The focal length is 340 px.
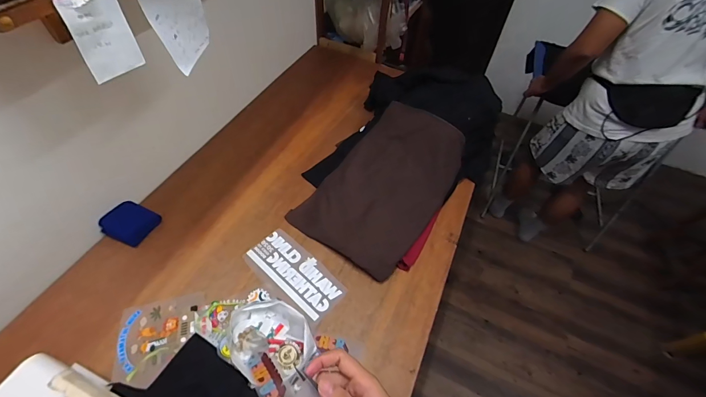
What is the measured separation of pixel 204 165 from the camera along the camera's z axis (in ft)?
3.730

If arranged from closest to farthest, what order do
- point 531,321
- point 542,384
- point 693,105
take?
point 693,105 → point 542,384 → point 531,321

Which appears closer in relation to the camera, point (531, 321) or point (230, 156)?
point (230, 156)

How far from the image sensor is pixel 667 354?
1705 mm

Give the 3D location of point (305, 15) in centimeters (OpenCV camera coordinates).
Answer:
(-21.1, -81.9, 151.3)

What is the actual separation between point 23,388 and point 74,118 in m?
0.588

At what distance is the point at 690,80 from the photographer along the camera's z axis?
1.283 metres

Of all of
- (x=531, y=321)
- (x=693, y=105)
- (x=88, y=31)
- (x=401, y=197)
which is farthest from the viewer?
(x=531, y=321)

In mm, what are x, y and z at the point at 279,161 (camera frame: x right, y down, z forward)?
(-253, -127, 1164)

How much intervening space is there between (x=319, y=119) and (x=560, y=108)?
3.318ft

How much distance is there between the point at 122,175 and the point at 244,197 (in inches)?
13.37

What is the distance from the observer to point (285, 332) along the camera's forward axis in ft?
2.622

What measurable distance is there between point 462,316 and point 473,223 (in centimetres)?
58.6

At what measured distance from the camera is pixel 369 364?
783mm

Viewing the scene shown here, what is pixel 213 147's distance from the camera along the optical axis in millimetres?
1199

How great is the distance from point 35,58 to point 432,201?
0.995 metres

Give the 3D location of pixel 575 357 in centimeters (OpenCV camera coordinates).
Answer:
(107.7, 77.0, 163.6)

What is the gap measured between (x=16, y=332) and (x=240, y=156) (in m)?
0.717

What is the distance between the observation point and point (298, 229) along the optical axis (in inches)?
39.19

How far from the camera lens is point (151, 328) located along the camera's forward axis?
80.1cm

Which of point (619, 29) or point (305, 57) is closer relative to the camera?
point (619, 29)

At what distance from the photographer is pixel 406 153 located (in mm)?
1006

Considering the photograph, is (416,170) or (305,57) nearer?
(416,170)
